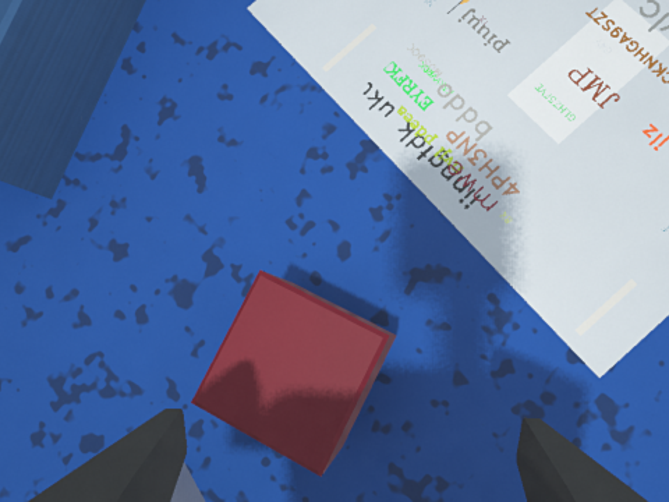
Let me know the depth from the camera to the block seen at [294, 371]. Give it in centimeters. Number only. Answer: 15.9
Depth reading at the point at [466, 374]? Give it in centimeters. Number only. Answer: 19.5
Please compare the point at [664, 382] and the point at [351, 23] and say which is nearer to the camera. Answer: point at [664, 382]
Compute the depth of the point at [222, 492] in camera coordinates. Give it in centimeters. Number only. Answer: 20.3
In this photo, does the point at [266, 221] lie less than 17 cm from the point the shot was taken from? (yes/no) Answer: no
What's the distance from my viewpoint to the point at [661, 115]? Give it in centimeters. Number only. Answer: 19.7
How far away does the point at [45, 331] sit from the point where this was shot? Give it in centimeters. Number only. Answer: 22.5
